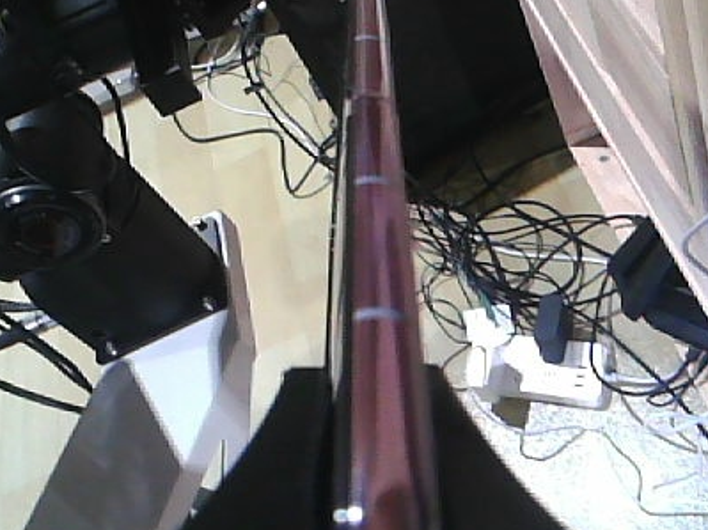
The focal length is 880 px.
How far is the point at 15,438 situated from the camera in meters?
1.617

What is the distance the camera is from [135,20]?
390 millimetres

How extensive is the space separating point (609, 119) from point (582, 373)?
19.63 inches

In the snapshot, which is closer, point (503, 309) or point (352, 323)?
point (352, 323)

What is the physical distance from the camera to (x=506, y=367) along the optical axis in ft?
4.239

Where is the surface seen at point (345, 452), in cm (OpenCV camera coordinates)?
(-0.1, 1.9, 9.1)

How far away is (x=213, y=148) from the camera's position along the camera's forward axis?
1.862 m

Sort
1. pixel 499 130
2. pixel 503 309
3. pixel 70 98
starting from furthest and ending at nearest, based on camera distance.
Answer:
pixel 499 130 → pixel 503 309 → pixel 70 98

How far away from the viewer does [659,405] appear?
47.35 inches

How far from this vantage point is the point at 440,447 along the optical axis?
93mm

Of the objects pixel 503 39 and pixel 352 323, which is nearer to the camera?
pixel 352 323

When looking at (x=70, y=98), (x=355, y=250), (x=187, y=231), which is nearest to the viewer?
(x=355, y=250)

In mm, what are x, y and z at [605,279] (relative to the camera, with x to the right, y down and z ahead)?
(376, 21, 1314)

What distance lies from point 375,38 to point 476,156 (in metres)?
1.412

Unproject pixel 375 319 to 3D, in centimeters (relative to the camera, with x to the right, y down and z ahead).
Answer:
(0.2, 0.6, 10.2)

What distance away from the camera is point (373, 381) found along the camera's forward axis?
0.316 ft

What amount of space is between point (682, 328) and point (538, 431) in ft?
0.885

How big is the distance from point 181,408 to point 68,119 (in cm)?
20.8

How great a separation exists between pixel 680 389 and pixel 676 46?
32.51 inches

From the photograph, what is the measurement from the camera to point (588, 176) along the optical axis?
131.4cm

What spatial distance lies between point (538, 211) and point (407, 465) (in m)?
1.397

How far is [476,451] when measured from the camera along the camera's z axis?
0.306 feet
